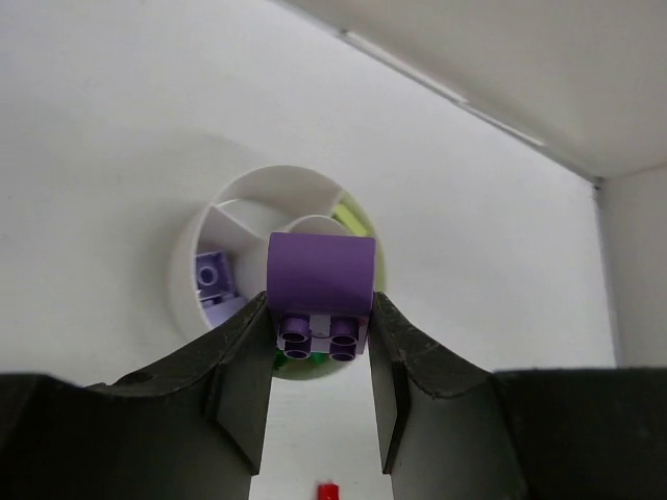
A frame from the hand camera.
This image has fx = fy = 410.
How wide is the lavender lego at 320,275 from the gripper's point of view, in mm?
approximately 31 millimetres
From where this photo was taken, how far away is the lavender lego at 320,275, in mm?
approximately 120 millimetres
